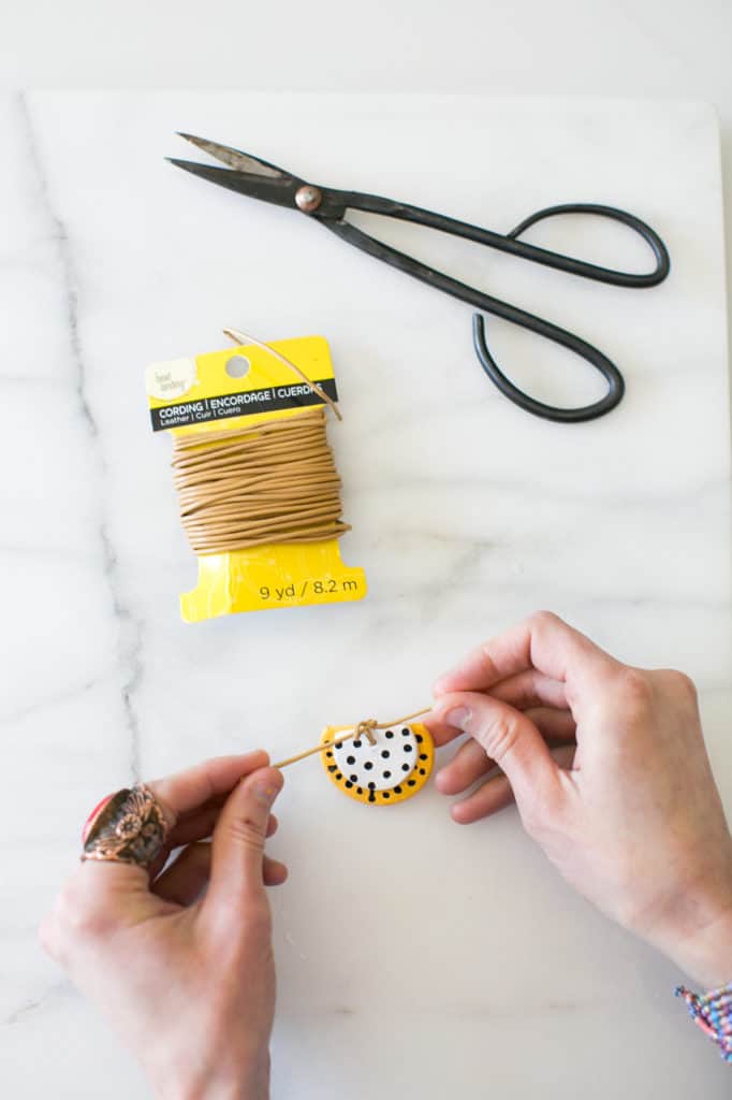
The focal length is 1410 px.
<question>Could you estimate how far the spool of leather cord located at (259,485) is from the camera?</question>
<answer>About 52.8 cm.</answer>
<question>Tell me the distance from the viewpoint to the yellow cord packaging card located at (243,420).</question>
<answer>About 53.9 cm.</answer>
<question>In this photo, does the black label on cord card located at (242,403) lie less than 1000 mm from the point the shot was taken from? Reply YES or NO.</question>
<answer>YES.</answer>
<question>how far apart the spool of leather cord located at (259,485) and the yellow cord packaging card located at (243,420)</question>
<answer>About 2.8 cm.</answer>
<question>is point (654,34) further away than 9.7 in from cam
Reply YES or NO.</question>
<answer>YES.</answer>
